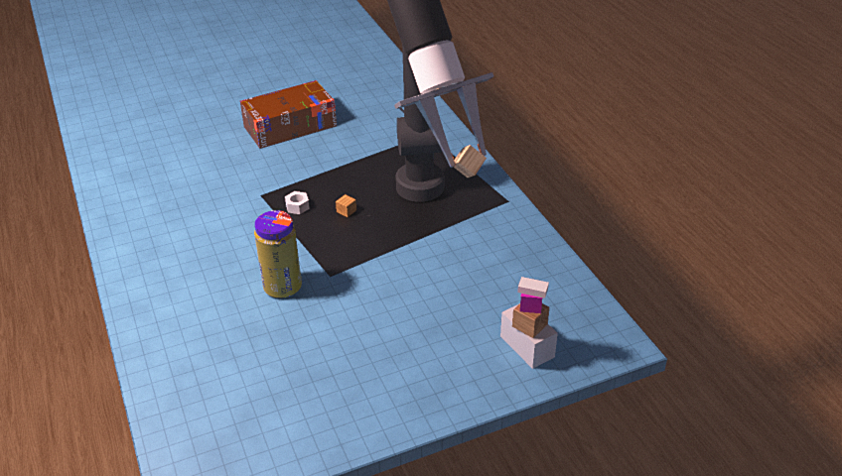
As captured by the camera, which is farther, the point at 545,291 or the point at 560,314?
the point at 560,314

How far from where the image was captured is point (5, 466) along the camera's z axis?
2.398 metres

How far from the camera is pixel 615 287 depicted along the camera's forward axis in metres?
2.900

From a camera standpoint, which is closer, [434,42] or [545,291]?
[434,42]

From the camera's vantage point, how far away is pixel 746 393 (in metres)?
2.561

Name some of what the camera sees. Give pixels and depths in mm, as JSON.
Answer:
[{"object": "block", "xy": [533, 287], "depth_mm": 1316}]

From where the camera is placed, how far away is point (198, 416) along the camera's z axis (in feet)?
4.300

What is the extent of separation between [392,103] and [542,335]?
0.778 m

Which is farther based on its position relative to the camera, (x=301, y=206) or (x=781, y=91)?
(x=781, y=91)

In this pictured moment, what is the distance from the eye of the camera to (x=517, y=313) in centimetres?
134.3

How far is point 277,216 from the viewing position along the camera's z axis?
1439 millimetres

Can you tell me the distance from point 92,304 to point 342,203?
1523 mm

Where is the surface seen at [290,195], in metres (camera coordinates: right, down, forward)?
(-0.237, -0.077, 1.677)

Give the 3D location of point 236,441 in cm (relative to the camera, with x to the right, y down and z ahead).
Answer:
(-25.4, 28.2, 127.6)

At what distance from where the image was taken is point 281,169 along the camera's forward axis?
1778mm

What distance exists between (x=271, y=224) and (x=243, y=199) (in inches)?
11.81

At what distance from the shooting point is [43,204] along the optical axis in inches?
128.51

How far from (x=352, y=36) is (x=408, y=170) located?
64.7 cm
